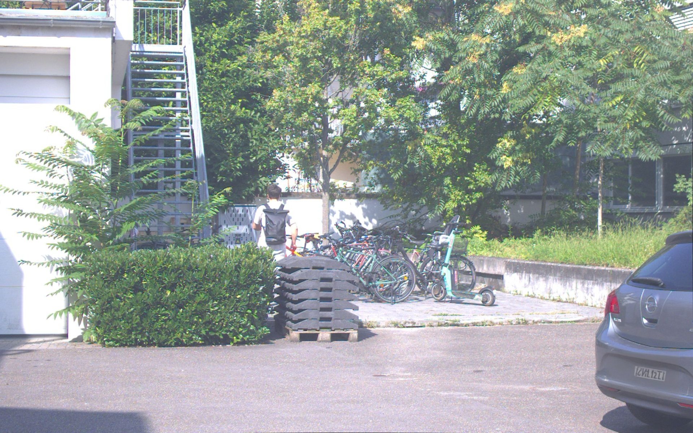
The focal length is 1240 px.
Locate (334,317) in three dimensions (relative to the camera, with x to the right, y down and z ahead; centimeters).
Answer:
(-11, 122, 1442)

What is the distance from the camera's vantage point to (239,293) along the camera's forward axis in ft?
45.4

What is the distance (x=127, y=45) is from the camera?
1600cm

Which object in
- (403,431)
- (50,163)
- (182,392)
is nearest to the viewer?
(403,431)

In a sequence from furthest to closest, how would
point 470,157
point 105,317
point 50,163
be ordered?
point 470,157, point 50,163, point 105,317

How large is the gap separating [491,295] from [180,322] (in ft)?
20.4

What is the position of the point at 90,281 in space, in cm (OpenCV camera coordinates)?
(-317, 86, 1540)

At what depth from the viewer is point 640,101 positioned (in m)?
20.6

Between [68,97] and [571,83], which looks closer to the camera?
[68,97]

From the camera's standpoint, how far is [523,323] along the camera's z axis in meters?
16.6

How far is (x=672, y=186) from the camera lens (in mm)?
26673

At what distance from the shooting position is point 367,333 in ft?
47.7

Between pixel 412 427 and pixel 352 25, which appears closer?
pixel 412 427

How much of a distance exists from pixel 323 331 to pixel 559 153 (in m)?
11.7

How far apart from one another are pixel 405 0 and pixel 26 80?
8274mm

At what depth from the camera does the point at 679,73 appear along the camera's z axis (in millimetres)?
20441

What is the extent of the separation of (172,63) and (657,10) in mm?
10212

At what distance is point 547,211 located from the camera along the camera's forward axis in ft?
93.5

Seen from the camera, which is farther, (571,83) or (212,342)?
(571,83)

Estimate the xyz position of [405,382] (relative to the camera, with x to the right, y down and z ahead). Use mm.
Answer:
(574, 1583, 11578)

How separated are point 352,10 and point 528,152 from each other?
4.18m

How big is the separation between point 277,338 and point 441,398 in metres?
4.68

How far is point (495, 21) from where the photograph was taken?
23.3 m
